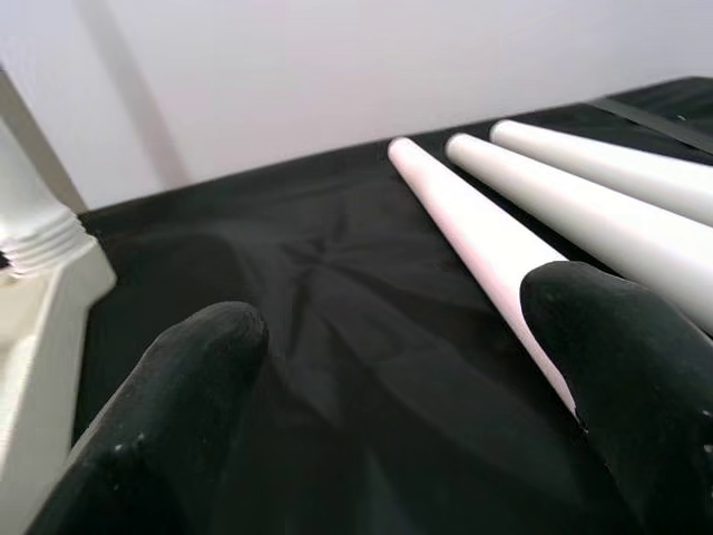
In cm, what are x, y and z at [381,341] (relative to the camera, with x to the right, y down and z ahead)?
(1.1, 3.8, 21.4)

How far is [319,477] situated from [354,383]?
0.047 m

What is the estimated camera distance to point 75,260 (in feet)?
0.962

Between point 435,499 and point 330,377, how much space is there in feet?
0.237

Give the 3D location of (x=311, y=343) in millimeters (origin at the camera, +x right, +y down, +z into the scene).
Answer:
(-23, 41, 221)

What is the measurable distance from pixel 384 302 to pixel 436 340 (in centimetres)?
4.3

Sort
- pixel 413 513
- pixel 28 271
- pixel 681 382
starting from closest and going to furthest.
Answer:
1. pixel 681 382
2. pixel 413 513
3. pixel 28 271

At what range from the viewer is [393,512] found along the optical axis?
139 millimetres

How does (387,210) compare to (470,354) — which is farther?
(387,210)

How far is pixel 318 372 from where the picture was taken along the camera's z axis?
0.660 ft

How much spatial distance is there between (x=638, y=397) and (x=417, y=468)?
4.00 inches

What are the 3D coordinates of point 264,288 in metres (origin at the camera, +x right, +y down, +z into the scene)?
(-0.058, 0.017, 0.282)

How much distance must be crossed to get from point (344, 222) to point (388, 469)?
0.727ft

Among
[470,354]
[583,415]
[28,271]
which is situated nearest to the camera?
[583,415]

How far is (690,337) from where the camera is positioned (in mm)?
65

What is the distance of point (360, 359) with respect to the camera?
0.673 ft

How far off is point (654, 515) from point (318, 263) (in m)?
0.246

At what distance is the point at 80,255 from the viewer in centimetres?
29.7

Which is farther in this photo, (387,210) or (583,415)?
(387,210)

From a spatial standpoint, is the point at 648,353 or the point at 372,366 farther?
the point at 372,366

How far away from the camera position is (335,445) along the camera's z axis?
0.537 ft

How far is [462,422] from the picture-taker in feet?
0.540

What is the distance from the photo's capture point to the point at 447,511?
13.6 cm
